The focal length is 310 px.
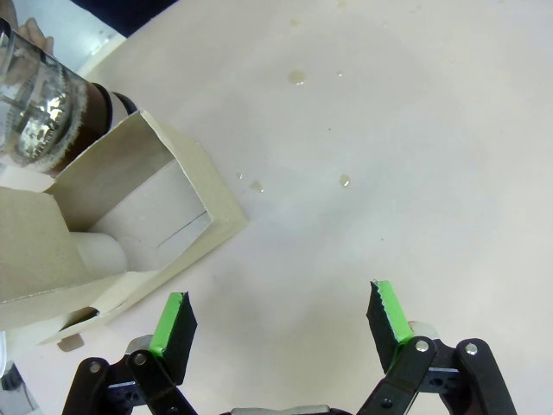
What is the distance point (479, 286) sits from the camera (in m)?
0.21

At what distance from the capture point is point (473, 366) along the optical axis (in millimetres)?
79

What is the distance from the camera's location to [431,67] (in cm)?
23.1

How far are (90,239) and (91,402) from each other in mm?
185

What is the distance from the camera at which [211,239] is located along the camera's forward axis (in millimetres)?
203

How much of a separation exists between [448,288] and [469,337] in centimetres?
5.1

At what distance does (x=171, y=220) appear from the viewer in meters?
0.26

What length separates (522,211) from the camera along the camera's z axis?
0.21 metres

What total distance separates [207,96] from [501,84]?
0.27 meters

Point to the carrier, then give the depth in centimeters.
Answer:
(130,217), 26.1 centimeters

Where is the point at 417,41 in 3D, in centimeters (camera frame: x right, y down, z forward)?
(12.8, -15.4, 23.4)

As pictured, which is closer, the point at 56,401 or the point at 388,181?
the point at 388,181

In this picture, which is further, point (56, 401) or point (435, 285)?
point (56, 401)

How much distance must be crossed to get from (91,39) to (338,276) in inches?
74.04

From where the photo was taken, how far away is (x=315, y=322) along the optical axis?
9.21 inches

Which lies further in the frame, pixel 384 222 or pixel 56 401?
pixel 56 401

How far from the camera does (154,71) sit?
10.59 inches

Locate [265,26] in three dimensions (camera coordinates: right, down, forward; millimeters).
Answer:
(-10, -172, 256)
